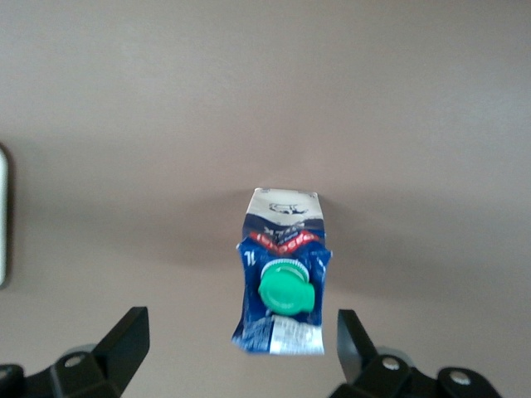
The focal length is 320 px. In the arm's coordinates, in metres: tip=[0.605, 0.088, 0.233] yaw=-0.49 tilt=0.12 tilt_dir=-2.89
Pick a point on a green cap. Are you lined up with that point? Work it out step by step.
Green cap: pixel (286, 292)
Where the gripper would land: (257, 275)
Offset right in the image ≈ 0.020 m
Offset up in the image ≈ -0.005 m
Image right, in the arm's axes = (cos(yaw), sin(yaw)) = (cos(-0.49), sin(-0.49)) = (0.882, -0.471)
Image up, in the arm's axes = (-sin(yaw), cos(yaw)) = (0.471, 0.882)
Move = offset right × image right + offset up × image up = 0.020 × (0.882, -0.471) + (-0.005) × (0.471, 0.882) = (0.015, -0.014) m
New position = tip + move = (0.605, 0.088) + (0.015, -0.014) = (0.620, 0.074) m
Length of the move = √(0.015² + (-0.014)²) = 0.021 m
Lined up (within 0.02 m)? 0.021 ≥ 0.02, so no
